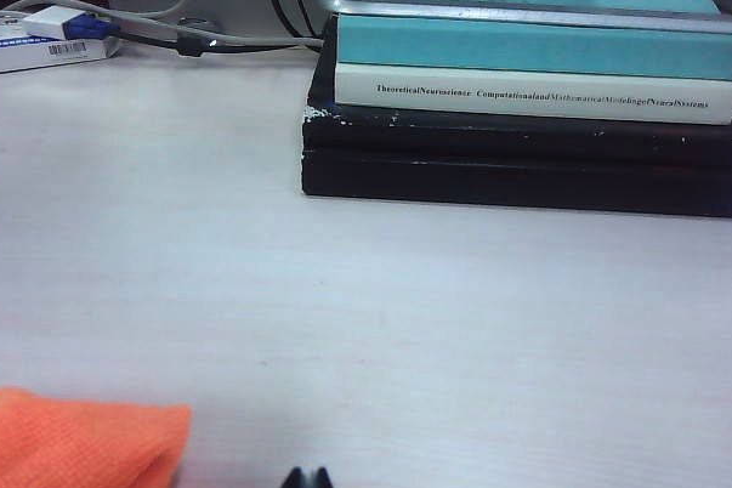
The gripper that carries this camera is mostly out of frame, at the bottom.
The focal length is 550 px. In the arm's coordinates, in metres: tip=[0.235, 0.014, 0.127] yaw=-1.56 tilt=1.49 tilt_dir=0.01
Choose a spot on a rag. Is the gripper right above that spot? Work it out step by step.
Rag: at (62, 469)
Where the gripper would land: below the image
Gap right in the image ≈ -0.078 m
Gap up in the image ≈ 0.038 m
Image right, in the arm's axes = (cos(yaw), sin(yaw)) = (cos(-1.56), sin(-1.56)) = (0.011, -1.000)
Image up, in the arm's axes = (-sin(yaw), cos(yaw)) = (1.000, 0.011)
Move = gap right · image right + gap up · image up = -0.078 · (0.011, -1.000) + 0.038 · (1.000, 0.011) = (0.037, 0.078) m
New position = tip + move = (0.235, 0.014) + (0.037, 0.078) = (0.272, 0.092) m
Length of the move = √(0.037² + 0.078²) = 0.086 m
Lined up (within 0.02 m)? 0.086 ≥ 0.02, so no
